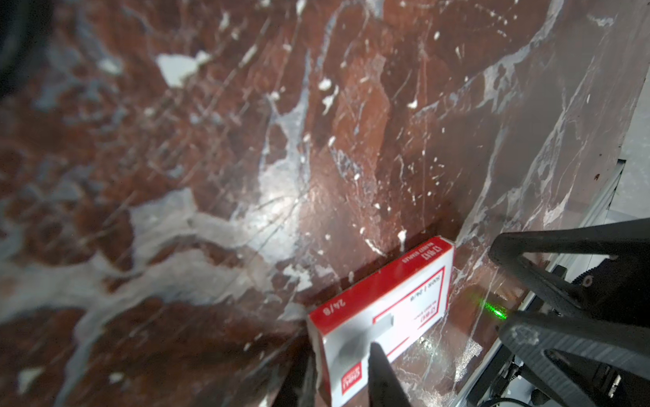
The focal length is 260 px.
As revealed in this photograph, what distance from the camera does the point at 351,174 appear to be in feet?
0.267

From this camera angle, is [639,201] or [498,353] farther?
[639,201]

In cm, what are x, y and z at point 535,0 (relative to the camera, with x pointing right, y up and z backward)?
(9.1, 8.2, -11.0)

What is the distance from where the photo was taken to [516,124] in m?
0.135

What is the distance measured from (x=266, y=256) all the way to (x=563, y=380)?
124mm

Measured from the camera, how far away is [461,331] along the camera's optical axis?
183 millimetres

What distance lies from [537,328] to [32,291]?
0.468 ft

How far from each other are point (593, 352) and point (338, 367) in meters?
0.090

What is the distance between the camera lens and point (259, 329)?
0.080 m

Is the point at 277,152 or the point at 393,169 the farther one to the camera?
the point at 393,169

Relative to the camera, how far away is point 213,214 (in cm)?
6.2

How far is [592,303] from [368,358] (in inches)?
5.42

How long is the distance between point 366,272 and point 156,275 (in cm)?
6.7

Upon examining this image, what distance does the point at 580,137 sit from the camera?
0.210 meters

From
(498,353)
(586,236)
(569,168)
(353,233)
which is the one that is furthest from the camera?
(498,353)

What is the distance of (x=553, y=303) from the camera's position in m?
0.141

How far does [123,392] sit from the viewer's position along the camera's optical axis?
0.063 meters

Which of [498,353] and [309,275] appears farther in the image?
[498,353]

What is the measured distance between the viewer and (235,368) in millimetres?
79

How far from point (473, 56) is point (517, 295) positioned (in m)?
0.241

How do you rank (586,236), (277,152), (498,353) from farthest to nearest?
1. (498,353)
2. (586,236)
3. (277,152)

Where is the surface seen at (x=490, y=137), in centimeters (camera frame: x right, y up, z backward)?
(8.1, 3.0, -12.4)

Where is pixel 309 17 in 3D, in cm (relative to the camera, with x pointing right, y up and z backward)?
(-0.3, 3.9, -6.1)
